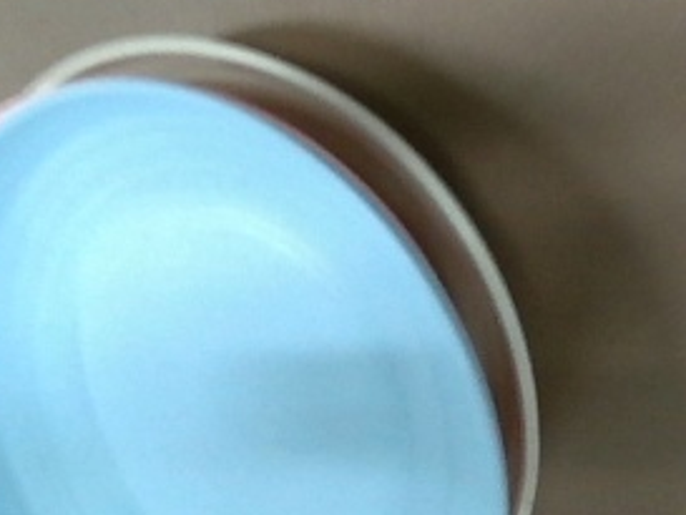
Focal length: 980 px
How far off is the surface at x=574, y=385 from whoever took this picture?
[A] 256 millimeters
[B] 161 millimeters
[A] 256 millimeters
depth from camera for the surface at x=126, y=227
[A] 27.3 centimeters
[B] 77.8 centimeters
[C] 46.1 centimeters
[A] 27.3 centimeters
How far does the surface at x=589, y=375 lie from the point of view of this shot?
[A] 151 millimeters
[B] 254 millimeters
[B] 254 millimeters
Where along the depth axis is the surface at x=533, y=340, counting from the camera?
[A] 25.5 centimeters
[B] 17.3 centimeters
[A] 25.5 centimeters
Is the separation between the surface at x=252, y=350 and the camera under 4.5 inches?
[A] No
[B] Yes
[A] No
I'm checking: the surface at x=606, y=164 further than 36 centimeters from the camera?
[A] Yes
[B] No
[B] No
